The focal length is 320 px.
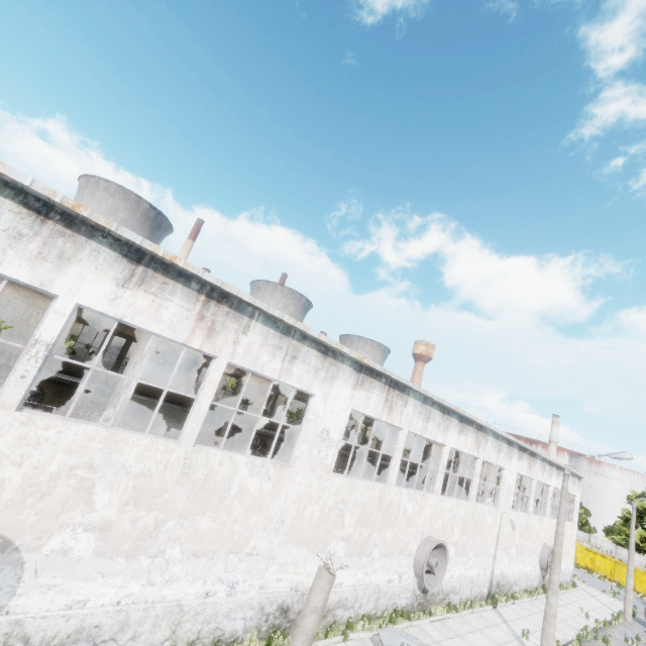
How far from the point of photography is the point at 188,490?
9250 millimetres

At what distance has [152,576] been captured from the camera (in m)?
8.66

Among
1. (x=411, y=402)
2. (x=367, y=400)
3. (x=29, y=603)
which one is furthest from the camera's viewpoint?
(x=411, y=402)

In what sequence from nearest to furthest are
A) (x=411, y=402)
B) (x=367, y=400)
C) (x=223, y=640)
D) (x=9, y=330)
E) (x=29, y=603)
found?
1. (x=29, y=603)
2. (x=223, y=640)
3. (x=367, y=400)
4. (x=411, y=402)
5. (x=9, y=330)

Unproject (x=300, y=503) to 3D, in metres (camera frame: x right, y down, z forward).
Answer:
(-0.82, 6.50, 11.65)

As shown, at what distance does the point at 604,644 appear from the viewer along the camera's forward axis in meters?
19.7

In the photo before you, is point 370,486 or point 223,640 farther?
point 370,486

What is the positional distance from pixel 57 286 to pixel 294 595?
40.5ft

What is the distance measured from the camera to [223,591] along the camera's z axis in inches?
388

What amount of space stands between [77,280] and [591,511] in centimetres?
9624

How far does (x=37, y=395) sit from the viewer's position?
21.0 meters

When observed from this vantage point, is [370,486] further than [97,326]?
No

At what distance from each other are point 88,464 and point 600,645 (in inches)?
1170

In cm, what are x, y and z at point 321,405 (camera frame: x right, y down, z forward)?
(-6, 313, 1229)

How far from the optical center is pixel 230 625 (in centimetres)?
999

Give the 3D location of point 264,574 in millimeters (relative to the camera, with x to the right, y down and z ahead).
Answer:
(-1930, 8376, 10742)

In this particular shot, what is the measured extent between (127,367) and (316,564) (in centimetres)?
992

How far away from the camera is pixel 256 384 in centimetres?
3069

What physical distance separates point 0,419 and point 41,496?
197 centimetres

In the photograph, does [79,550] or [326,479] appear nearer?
[79,550]

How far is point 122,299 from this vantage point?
830 centimetres

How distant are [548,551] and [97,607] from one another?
31717mm

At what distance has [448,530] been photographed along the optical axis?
1770cm
